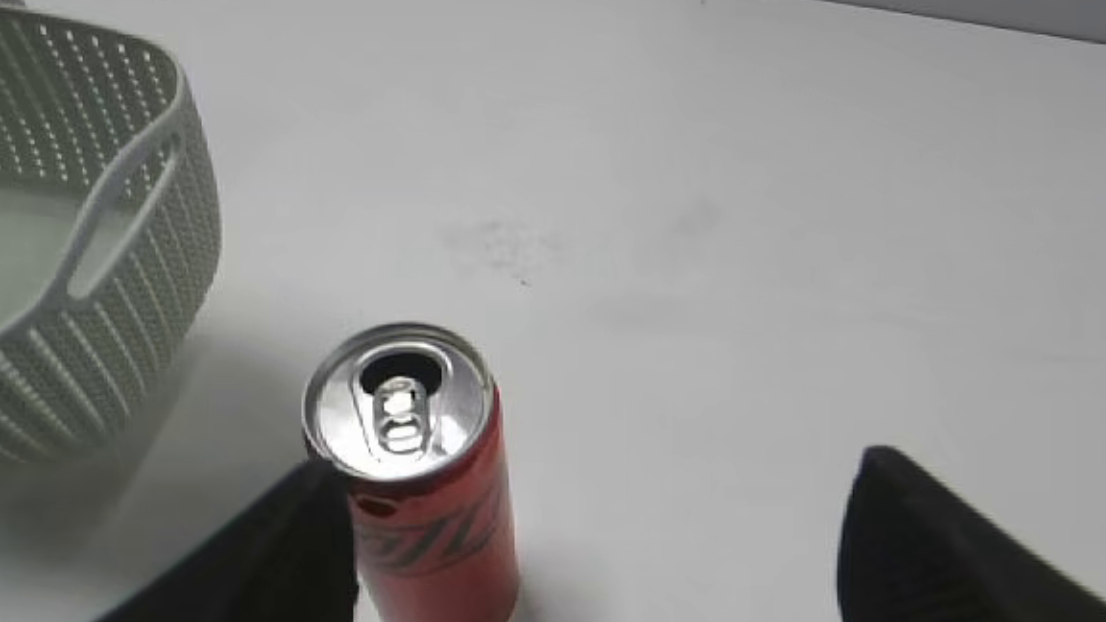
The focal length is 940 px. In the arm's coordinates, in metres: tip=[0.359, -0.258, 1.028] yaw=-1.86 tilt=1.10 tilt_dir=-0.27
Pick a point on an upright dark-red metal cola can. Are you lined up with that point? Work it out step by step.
Upright dark-red metal cola can: pixel (421, 496)
Going straight down, the gripper lands: below the picture
Error right in the picture ≈ -0.051 m
Error up in the picture ≈ 0.068 m
Picture right, in the arm's axes = (cos(yaw), sin(yaw)) = (cos(-1.86), sin(-1.86)) = (-0.285, -0.958)
Picture up, in the arm's axes = (-sin(yaw), cos(yaw)) = (0.958, -0.285)
Move = error right * picture right + error up * picture up = -0.051 * (-0.285, -0.958) + 0.068 * (0.958, -0.285) = (0.080, 0.029) m
Goal = tip + move = (0.359, -0.258) + (0.080, 0.029) = (0.439, -0.229) m
Length of the move = sqrt(0.080^2 + 0.029^2) = 0.085 m
Lined up (within 0.02 m)? 0.085 >= 0.02, so no
